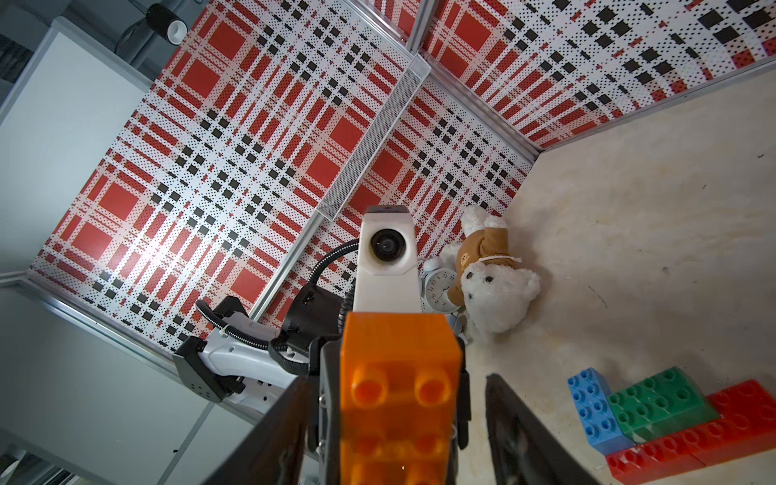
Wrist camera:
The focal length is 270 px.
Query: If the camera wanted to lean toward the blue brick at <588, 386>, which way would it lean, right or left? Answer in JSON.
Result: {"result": "right"}
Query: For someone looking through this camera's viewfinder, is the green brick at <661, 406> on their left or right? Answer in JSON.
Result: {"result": "right"}
